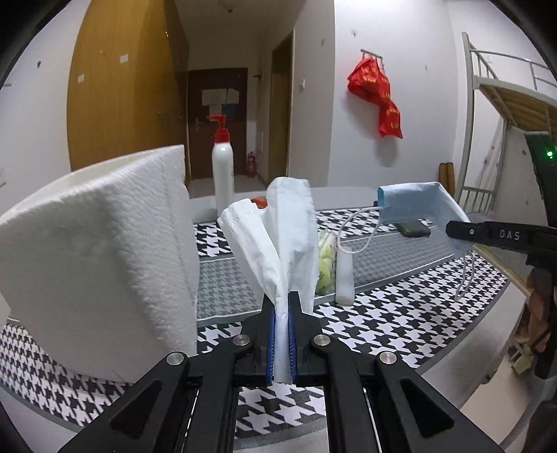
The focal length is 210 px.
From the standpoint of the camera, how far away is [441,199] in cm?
19.7

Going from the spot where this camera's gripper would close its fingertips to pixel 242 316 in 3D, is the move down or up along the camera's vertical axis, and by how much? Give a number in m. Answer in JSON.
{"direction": "down", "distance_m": 0.043}

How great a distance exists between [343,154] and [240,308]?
4.625 feet

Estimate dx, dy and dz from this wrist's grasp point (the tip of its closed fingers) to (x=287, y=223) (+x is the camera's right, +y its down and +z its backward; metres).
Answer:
(0.005, -0.047, -0.008)

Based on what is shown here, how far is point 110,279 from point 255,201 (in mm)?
383

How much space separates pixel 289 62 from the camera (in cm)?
189.1

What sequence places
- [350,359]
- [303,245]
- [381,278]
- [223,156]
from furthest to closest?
[223,156] > [381,278] > [303,245] > [350,359]

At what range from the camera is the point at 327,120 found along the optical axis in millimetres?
1279

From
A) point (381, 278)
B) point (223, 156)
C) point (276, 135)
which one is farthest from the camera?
point (276, 135)

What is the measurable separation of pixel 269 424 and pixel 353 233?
13.06 inches

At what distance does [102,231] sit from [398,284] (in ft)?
1.010

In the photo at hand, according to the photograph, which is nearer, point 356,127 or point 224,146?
point 224,146

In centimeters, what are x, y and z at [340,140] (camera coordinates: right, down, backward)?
(40.9, -69.2, -130.0)

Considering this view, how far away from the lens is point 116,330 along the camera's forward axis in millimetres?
91

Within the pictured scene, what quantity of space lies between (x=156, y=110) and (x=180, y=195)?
6.212ft

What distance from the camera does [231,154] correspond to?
353 millimetres

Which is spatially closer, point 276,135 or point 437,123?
point 437,123

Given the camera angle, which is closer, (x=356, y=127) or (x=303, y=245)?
(x=303, y=245)

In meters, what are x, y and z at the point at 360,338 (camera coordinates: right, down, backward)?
(0.080, 0.096, -0.187)

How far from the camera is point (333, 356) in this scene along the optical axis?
65 millimetres

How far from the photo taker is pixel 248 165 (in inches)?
142.78

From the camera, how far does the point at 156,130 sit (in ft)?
4.772

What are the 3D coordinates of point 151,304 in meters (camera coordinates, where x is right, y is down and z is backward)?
(-0.066, 0.032, -0.093)

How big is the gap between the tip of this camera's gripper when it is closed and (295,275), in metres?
0.017

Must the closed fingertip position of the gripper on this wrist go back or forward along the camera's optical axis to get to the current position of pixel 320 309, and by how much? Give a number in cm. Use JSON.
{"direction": "forward", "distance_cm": 9.3}

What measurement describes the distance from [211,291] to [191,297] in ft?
0.177

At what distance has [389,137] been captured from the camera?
137.0 centimetres
